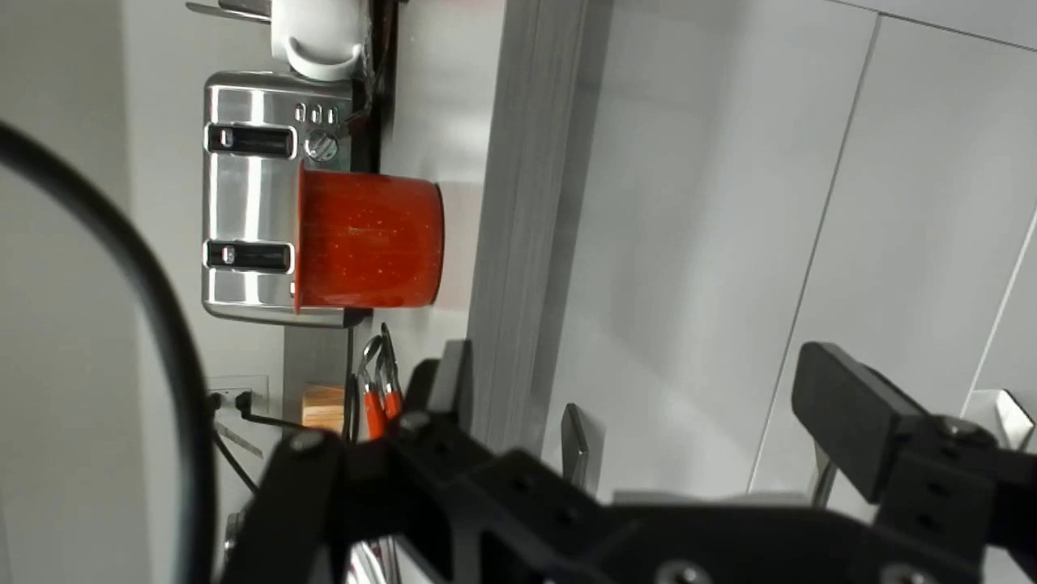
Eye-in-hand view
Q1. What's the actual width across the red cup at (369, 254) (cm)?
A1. The red cup at (369, 254): about 7.6 centimetres.

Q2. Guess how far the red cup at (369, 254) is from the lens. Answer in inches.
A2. It's 12.7 inches away.

